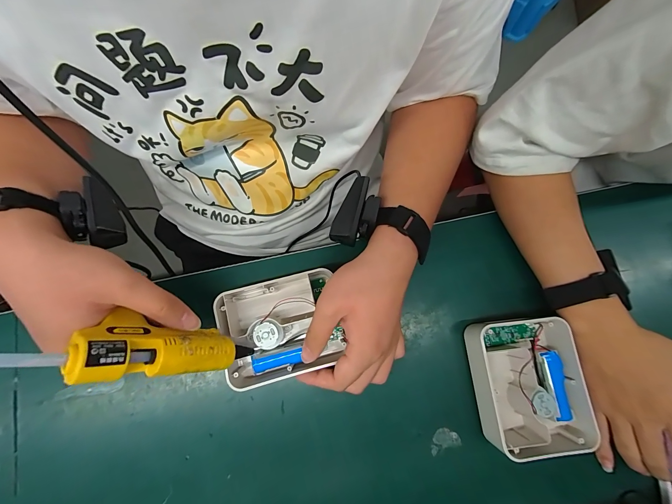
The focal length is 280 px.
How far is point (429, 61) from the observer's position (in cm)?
27.4

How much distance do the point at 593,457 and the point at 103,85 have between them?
579 mm

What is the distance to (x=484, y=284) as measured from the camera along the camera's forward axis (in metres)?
0.354

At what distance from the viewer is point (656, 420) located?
268 mm

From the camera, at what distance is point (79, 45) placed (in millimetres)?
185

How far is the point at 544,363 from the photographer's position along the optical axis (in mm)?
301

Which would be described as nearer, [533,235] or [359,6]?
[359,6]

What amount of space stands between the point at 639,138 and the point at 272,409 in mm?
439

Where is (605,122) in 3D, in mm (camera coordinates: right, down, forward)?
(240, -116, 251)

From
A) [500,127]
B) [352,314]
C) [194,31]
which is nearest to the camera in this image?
[194,31]

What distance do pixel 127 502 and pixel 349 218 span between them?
1.210ft

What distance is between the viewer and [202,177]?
35.0 centimetres

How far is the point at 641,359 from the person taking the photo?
0.275 meters

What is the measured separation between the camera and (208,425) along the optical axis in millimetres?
305

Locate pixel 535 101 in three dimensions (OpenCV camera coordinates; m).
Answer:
(0.179, -0.135, 0.254)

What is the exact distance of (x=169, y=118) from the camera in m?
0.245

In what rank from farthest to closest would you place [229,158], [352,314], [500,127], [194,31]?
[229,158]
[500,127]
[352,314]
[194,31]

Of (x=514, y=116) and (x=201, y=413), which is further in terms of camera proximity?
(x=201, y=413)

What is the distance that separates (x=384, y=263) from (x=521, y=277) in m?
0.197

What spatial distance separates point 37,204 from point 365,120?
298mm

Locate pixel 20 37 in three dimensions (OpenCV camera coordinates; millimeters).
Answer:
(-203, -138, 181)

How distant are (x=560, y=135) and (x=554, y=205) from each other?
0.226 feet

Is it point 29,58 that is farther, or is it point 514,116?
point 514,116
